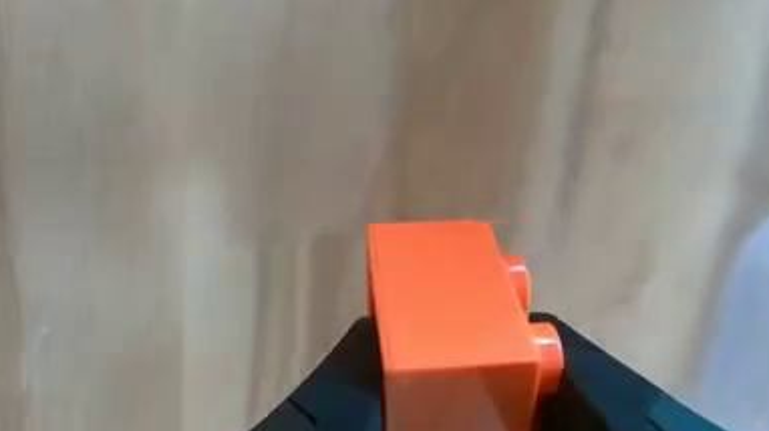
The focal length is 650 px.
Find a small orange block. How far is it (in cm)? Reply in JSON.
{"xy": [445, 323], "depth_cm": 8.7}
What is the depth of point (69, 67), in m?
0.13
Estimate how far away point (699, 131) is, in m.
0.16
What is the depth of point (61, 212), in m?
0.14
